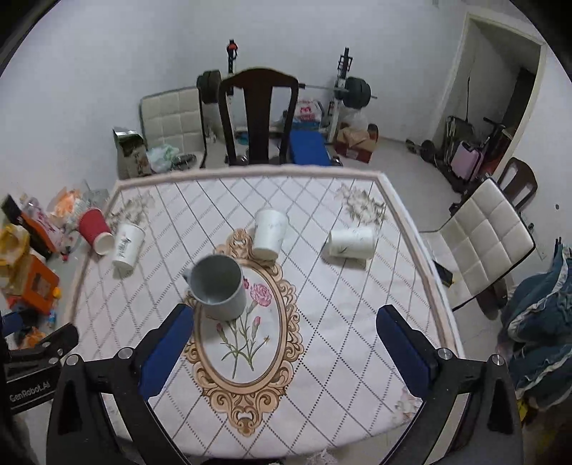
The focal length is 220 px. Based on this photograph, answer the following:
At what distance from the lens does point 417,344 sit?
74 millimetres

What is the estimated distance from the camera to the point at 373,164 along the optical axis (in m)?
2.03

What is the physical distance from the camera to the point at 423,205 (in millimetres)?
1726

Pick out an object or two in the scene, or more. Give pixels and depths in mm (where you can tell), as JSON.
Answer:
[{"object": "dark wooden chair", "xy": [261, 114], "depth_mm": 1019}, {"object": "table", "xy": [357, 322], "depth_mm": 378}, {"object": "grey mug", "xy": [218, 287], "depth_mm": 354}, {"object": "white padded chair", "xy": [482, 243]}]

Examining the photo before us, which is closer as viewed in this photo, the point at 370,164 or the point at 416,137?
the point at 370,164

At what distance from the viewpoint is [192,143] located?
1164mm

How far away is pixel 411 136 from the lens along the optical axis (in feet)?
7.62

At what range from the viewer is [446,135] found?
6.711 feet

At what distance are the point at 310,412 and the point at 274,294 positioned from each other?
0.737 ft

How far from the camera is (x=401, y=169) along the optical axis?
206.4cm

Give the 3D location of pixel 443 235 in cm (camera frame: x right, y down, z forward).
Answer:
(80.6, -3.7, 90.8)

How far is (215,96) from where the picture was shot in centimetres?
145.6

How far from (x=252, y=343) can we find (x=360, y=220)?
1.263 feet

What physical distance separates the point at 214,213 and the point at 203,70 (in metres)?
1.85

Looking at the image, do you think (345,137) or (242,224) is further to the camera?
(345,137)

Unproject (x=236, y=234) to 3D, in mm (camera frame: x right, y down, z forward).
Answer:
(-106, -20, 476)

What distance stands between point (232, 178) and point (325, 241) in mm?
312

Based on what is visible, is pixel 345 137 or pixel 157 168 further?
pixel 345 137
